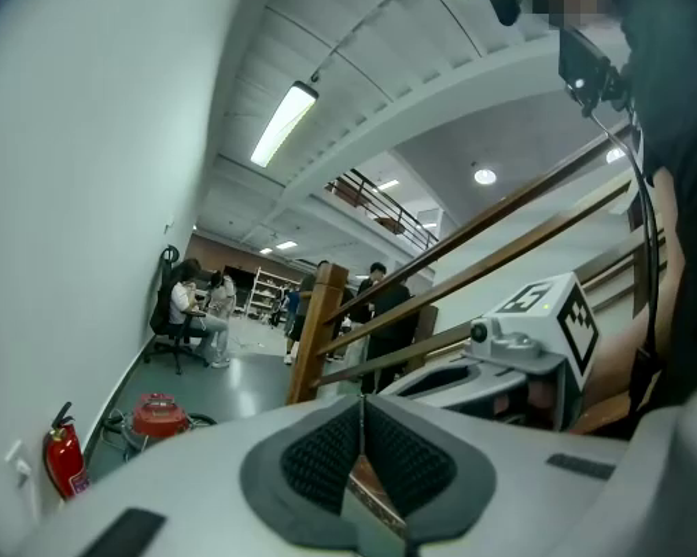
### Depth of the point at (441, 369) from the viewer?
0.15 meters.

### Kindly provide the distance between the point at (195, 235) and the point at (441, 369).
6.83 meters.

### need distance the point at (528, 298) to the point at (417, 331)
2.18 meters.

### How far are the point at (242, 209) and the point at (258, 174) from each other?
1.57 meters.

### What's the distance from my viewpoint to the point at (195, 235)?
5.17 meters.

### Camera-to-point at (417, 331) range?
2.15 meters.

